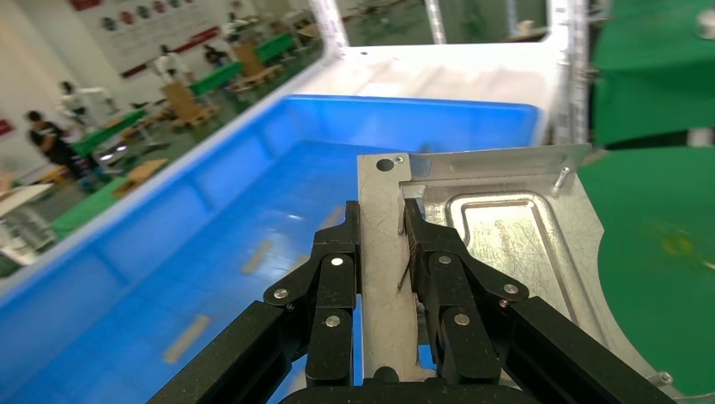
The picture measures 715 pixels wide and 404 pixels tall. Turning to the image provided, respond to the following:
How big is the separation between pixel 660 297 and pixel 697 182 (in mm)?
284

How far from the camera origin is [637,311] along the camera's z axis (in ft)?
1.669

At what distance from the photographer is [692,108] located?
1.073 m

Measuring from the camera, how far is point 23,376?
38.6 centimetres

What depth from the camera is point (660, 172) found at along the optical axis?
2.316ft

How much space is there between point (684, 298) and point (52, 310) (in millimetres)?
784

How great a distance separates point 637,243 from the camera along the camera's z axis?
59.7cm

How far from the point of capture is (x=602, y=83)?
1.158 metres

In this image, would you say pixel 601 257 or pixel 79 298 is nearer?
pixel 79 298

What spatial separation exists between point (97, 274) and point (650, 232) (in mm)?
803

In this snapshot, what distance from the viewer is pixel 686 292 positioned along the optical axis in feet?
1.676

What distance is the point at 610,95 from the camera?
1.164 meters

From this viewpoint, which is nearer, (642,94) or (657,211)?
(657,211)

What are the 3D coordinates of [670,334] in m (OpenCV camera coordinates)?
(0.401, 0.170, 0.473)

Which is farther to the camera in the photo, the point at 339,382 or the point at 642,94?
the point at 642,94

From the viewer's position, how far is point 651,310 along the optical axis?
1.656 feet

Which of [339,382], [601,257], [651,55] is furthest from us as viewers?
[651,55]

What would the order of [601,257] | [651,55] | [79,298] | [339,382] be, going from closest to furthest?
[339,382] < [79,298] < [601,257] < [651,55]

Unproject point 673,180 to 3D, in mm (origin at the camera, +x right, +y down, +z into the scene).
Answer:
(579, -39, 680)

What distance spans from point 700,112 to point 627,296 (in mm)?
894

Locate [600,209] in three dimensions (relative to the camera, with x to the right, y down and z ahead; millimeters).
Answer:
(444, 14, 679)

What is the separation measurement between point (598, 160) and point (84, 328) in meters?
0.937

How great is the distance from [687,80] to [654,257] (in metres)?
0.793
